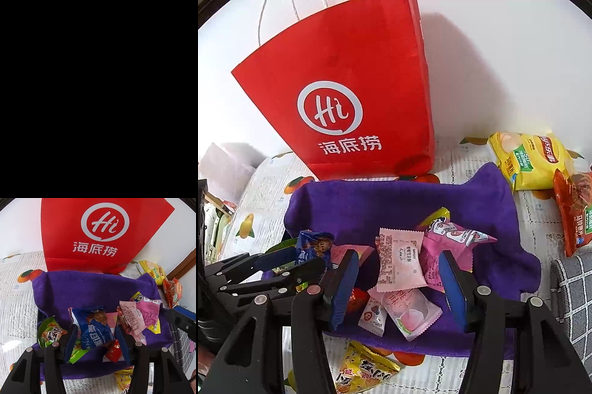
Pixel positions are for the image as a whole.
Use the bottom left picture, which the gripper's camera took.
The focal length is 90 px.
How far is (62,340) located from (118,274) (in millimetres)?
267

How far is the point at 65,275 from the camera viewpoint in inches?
7.51

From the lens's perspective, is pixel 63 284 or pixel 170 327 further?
pixel 170 327

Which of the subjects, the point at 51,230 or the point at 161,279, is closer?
the point at 51,230

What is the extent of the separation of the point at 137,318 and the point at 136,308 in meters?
0.040

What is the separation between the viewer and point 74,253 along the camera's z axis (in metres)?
0.182

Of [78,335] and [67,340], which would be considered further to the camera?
[78,335]

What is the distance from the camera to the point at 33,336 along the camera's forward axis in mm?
136

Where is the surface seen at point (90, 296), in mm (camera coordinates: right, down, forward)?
(-17, 0, 214)

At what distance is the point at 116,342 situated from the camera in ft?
0.409

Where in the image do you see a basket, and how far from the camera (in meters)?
[38, 317], 0.131 meters

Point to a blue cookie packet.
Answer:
(96, 331)

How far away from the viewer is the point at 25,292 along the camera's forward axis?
172mm

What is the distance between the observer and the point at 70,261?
0.203 metres

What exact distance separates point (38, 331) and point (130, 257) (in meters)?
0.248

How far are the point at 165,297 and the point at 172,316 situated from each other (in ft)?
1.036

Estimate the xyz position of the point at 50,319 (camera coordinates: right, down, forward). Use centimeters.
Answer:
(-8.0, 3.9, 13.8)

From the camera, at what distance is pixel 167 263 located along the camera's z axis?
40.3cm

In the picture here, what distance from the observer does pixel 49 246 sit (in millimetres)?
150

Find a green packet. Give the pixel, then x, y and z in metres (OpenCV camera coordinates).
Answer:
(51,331), at (-0.065, 0.050, 0.111)
